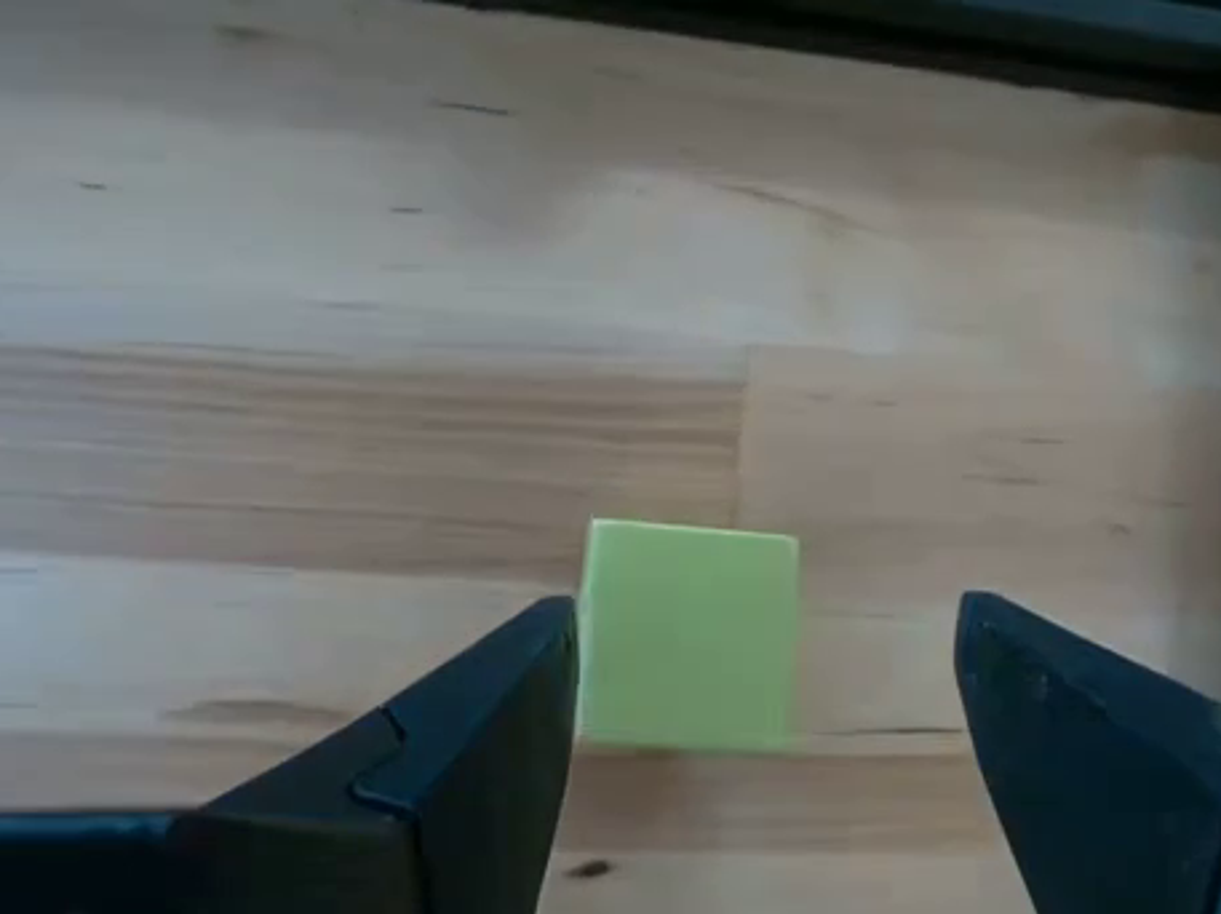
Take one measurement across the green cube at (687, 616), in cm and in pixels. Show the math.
Physical size ≈ 3.1 cm
Edges: (683, 750), (691, 526)
Size in the image = √((691 − 683)² + (750 − 526)²) = 224 px
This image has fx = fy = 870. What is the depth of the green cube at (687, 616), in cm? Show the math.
Distance from the camera = focal length × physical size / size in the image = 870 × 3.1 / 224 = 12.0 cm
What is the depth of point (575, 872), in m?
0.145
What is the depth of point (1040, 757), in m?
0.084
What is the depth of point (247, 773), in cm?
13.8
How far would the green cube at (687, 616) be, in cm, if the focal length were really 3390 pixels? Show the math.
Distance from the camera = focal length × physical size / size in the image = 3390 × 3.1 / 224 = 46.9 cm
